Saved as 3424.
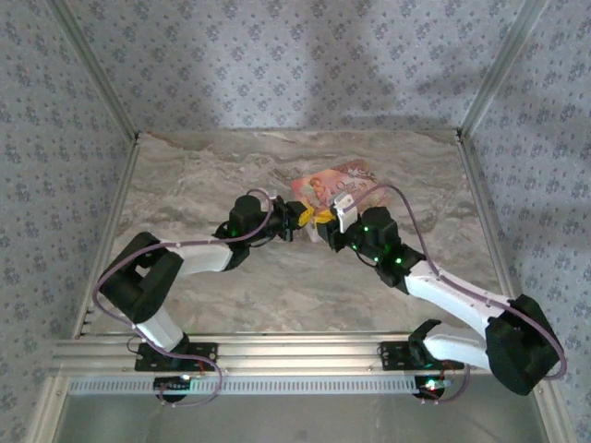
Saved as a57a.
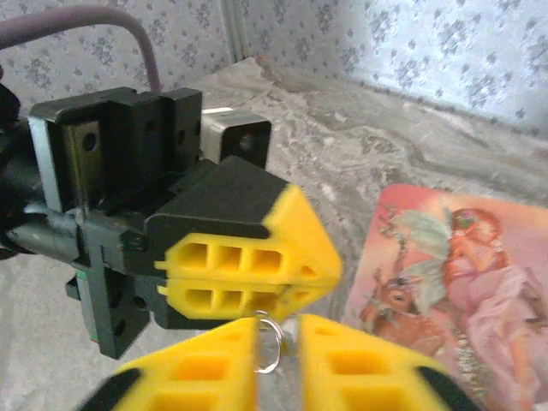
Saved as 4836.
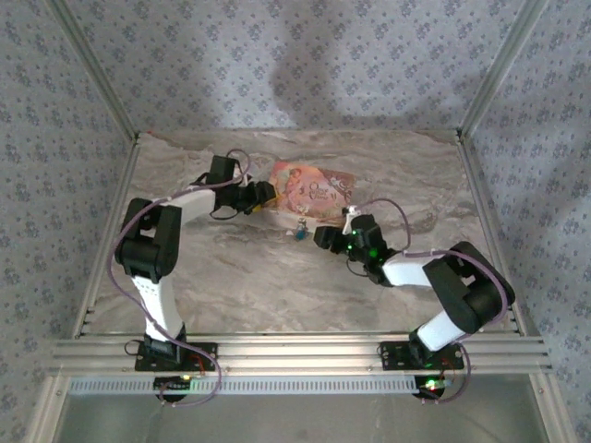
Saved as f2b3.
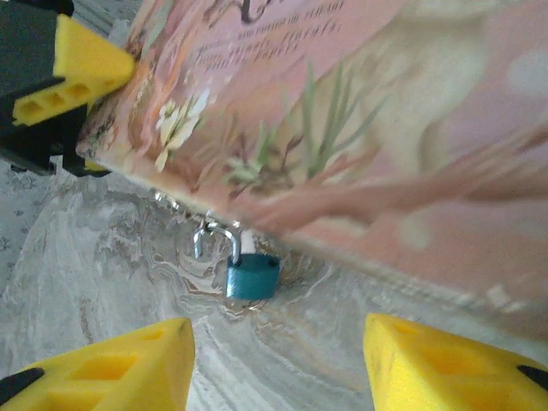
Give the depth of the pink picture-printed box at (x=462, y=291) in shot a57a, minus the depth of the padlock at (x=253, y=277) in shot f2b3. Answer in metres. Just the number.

0.051

